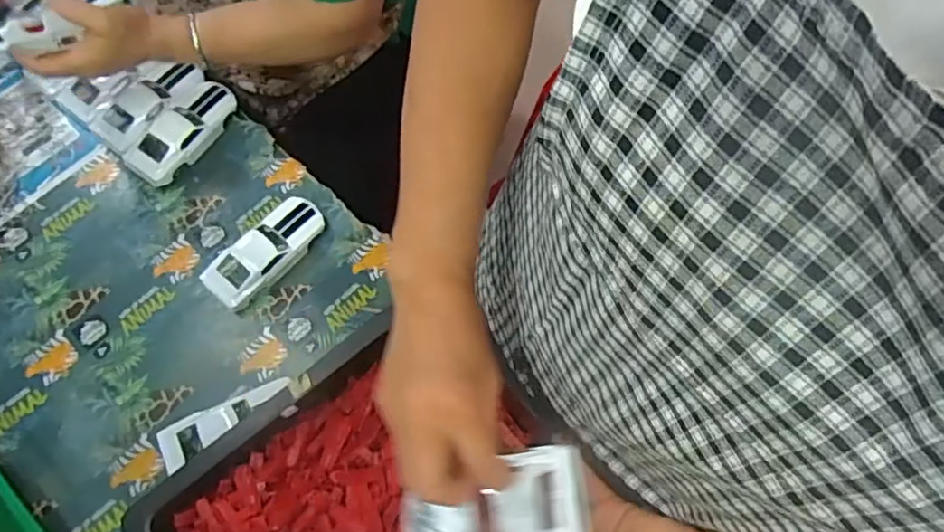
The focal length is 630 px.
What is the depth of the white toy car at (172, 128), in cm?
65.3
